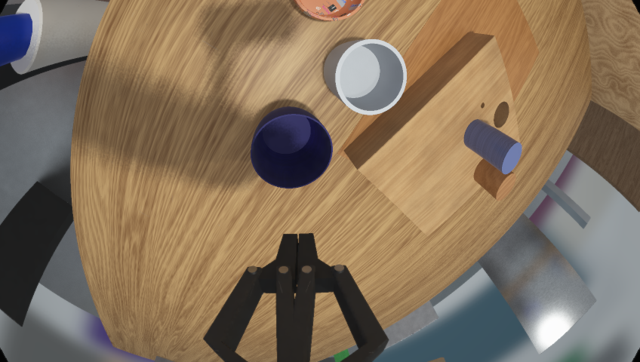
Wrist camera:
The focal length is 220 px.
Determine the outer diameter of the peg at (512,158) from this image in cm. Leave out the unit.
4
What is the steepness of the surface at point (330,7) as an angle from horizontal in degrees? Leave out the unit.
0
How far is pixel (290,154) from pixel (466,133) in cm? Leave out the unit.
19
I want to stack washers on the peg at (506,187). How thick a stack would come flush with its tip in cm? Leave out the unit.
4
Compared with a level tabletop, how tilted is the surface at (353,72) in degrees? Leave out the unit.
0
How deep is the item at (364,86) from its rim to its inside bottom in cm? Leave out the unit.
4
